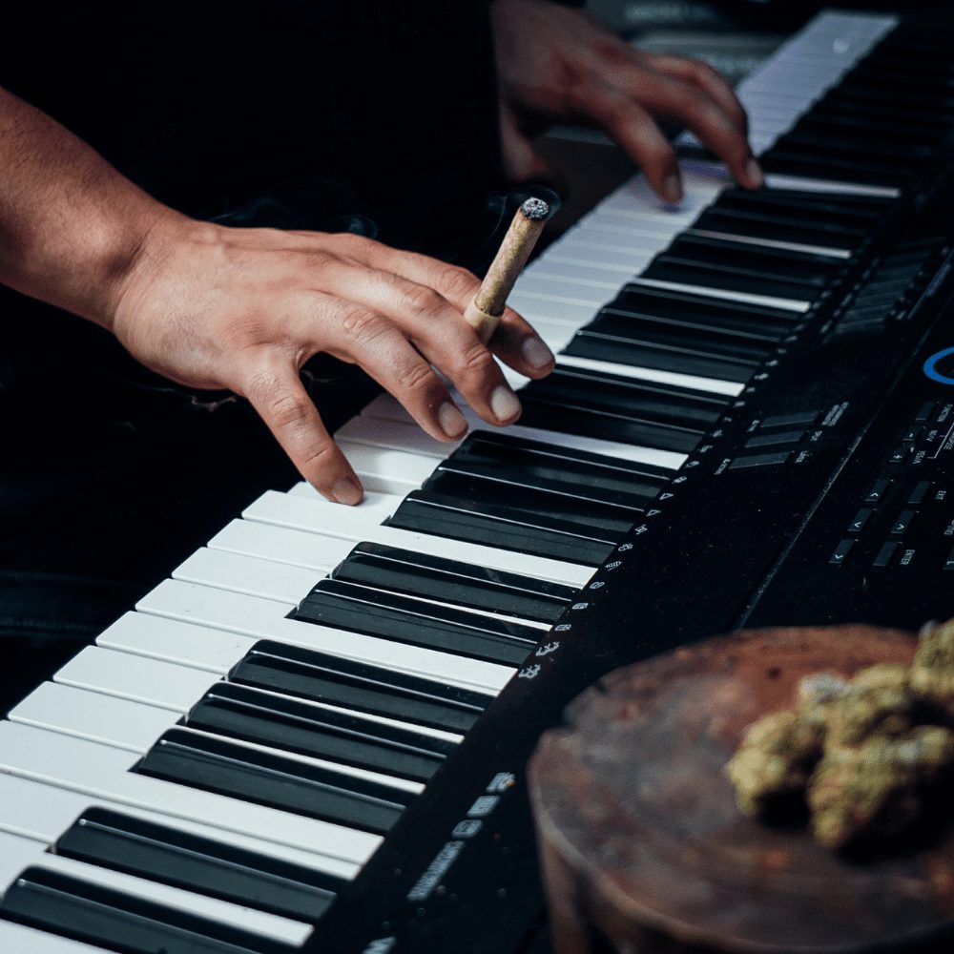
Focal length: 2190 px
> Estimate the physical length of the black piano key near (197, 865) from the picture. Give it in m. Roughly is fine.
0.08 m
> To grasp the hemp leaf wrapped cigar near (506, 267), what opening width is needed? Give it in m. Roughly is fine.
0.01 m
> How long is the white piano key near (148, 727) at its longest point? Give it in m. Roughly is fine.
0.14 m
> What's the length of the vector from the dried green bud near (774, 760) to the black piano key near (197, 865)? Give it in m. Roughly is fine.
0.21 m
> Could you figure out which of the hemp leaf wrapped cigar near (506, 267) and the black piano key near (197, 865) is farther away?
The hemp leaf wrapped cigar
> How far does the camera sit from the dried green bud near (774, 760)? Give it in m. Roughly is fine.
0.53 m
> Between the keyboard button near (759, 460) and the white piano key near (148, 727), which is further from where the shot was taken?
The keyboard button
> Work out how far the hemp leaf wrapped cigar near (506, 267) is from the white piano key near (148, 727). Give it in m. Roughly is fine.
0.23 m
